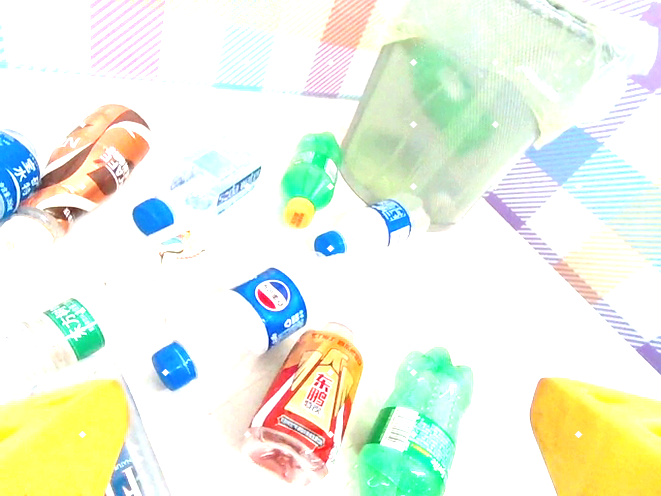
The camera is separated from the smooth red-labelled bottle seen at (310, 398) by 26.1 centimeters.
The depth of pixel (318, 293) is 33.1 centimeters.
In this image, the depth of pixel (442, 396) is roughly 30.2 centimeters.
